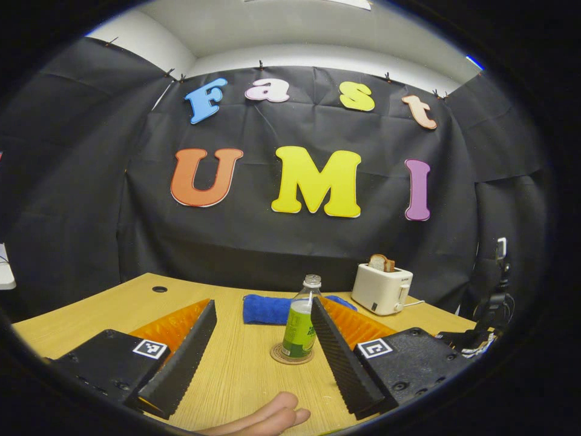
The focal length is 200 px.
### Camera distance of pixel (x=242, y=242) in mm? Roughly is fine.
~627 millimetres

### Camera distance of pixel (x=260, y=298) in mm? Roughly is fine.
~532 millimetres

### Camera distance of pixel (x=203, y=297) in mm? Roughly is fine.
~500 millimetres

